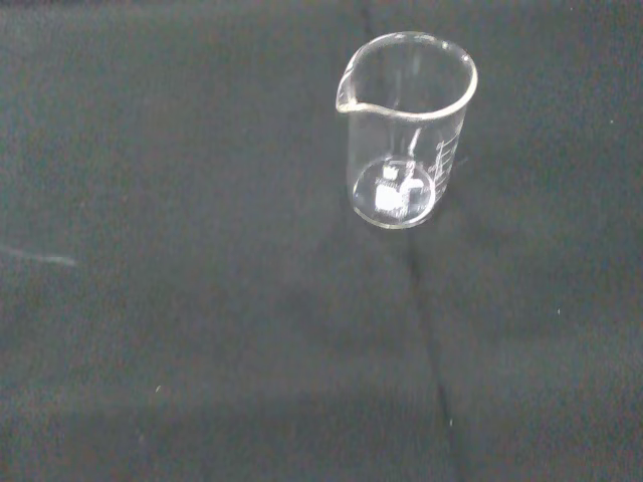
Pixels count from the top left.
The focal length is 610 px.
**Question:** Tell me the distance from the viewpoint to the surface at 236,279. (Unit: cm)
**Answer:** around 38.5 centimetres

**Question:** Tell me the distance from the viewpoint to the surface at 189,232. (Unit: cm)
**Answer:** around 40.4 centimetres

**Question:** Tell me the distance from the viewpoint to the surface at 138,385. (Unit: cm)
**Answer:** around 35.1 centimetres

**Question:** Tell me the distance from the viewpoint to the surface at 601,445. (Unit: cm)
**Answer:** around 34.0 centimetres

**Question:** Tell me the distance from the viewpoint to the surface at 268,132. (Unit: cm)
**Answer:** around 45.0 centimetres

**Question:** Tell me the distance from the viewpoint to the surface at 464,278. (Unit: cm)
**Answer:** around 38.5 centimetres

